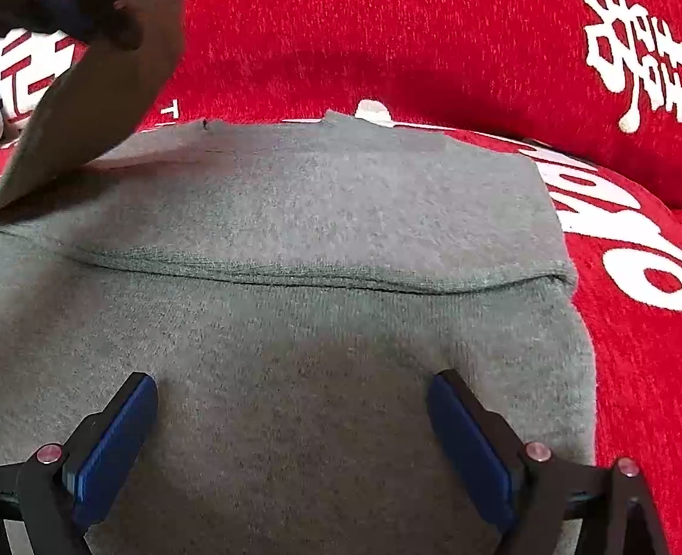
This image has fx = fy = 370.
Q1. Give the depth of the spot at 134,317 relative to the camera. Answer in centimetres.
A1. ~14.1 centimetres

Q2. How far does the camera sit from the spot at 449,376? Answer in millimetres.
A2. ~108 millimetres

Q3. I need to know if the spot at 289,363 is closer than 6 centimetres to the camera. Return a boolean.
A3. False

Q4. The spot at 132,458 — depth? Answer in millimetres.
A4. ~81 millimetres

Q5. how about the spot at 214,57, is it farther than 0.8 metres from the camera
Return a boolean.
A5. False

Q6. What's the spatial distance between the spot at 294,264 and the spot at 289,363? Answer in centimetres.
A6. ~4.4 centimetres

